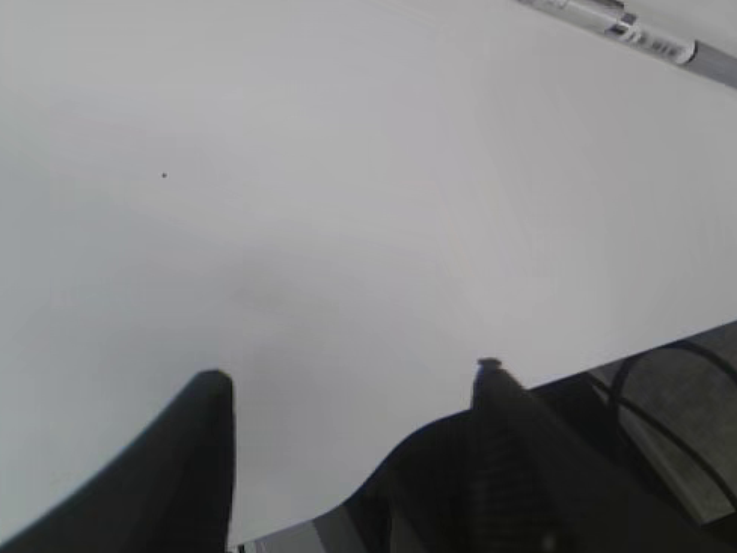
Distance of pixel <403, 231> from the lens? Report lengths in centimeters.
30.9

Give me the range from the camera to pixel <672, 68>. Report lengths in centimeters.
33.2

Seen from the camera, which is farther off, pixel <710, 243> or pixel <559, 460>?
pixel <710, 243>

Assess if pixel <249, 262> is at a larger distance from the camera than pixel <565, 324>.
Nope

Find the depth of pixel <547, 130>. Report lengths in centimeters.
32.0

